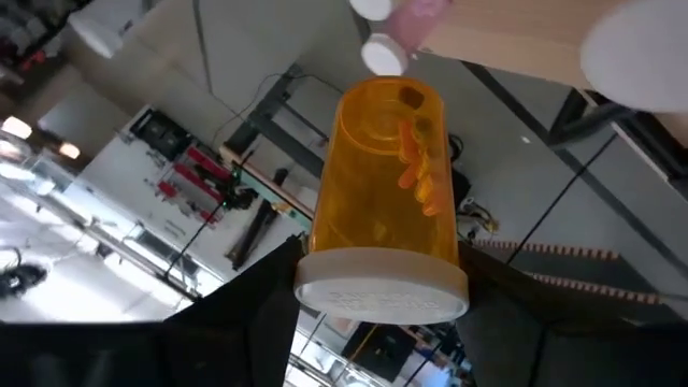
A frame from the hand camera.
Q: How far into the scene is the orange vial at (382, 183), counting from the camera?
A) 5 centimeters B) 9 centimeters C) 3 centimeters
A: B) 9 centimeters
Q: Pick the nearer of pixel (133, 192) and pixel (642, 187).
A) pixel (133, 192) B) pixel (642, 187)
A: B) pixel (642, 187)
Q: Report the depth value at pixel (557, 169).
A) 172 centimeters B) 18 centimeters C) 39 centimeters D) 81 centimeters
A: A) 172 centimeters
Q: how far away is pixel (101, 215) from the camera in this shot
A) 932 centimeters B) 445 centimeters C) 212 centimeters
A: B) 445 centimeters
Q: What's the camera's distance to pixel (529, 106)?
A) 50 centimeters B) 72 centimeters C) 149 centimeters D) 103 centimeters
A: C) 149 centimeters
